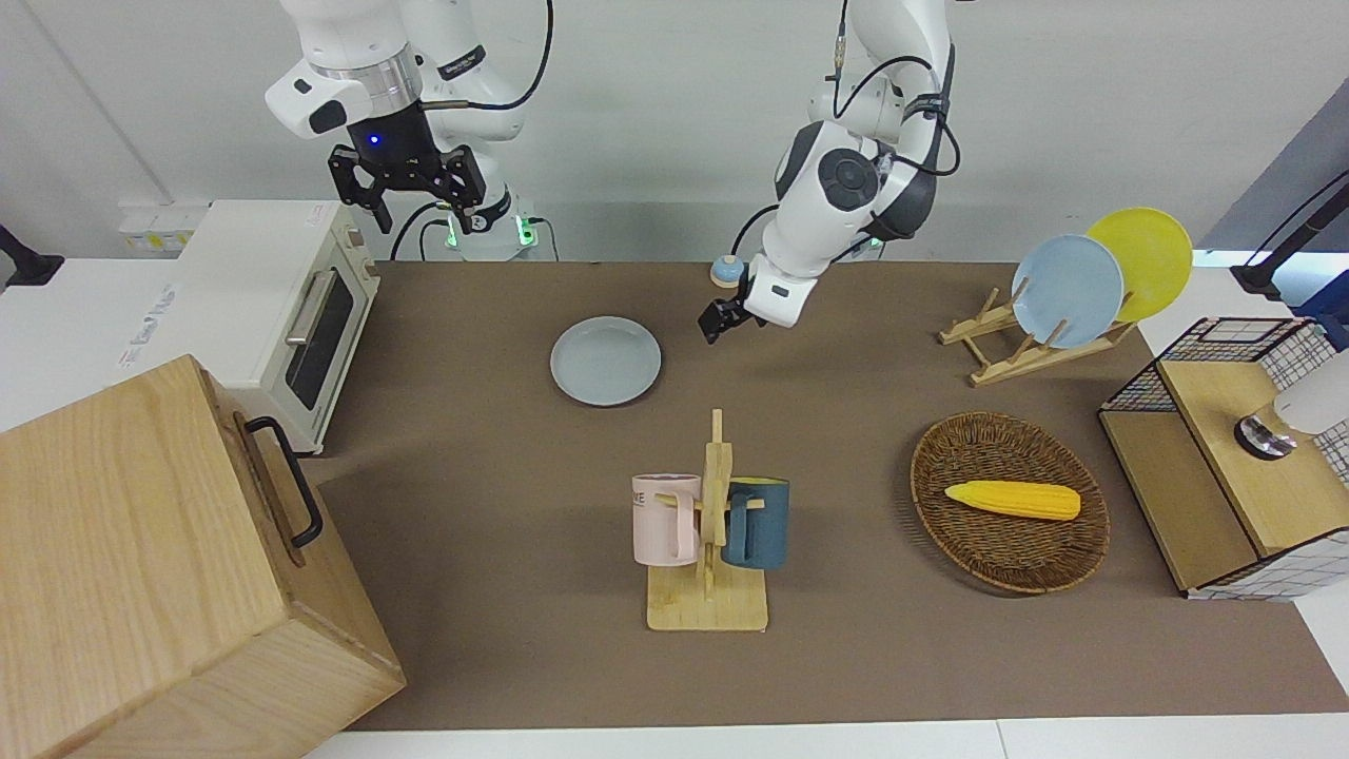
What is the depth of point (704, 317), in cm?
89.1
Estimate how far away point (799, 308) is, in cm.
77.8
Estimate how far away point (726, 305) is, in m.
0.87
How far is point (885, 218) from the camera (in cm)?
76.0
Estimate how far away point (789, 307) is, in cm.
77.3
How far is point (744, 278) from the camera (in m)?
0.84
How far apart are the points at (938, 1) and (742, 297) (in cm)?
41.2
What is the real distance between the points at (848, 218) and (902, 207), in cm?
11.2
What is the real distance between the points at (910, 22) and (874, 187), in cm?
23.9
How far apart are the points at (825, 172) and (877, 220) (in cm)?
13.1
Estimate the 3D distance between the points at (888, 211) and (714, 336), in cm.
29.5
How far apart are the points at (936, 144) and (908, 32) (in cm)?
13.5
